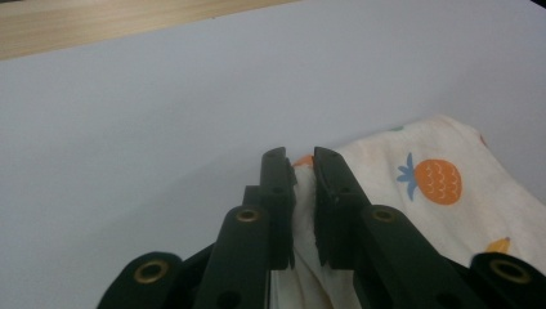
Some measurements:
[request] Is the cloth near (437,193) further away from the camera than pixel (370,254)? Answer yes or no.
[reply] Yes.
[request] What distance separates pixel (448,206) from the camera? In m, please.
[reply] 0.13 metres.
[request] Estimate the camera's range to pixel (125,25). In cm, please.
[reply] 22 centimetres.
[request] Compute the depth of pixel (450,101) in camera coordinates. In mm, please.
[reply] 205 millimetres.
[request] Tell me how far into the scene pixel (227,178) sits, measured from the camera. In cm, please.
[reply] 14 centimetres.
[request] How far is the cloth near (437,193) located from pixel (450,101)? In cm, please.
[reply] 11 centimetres.
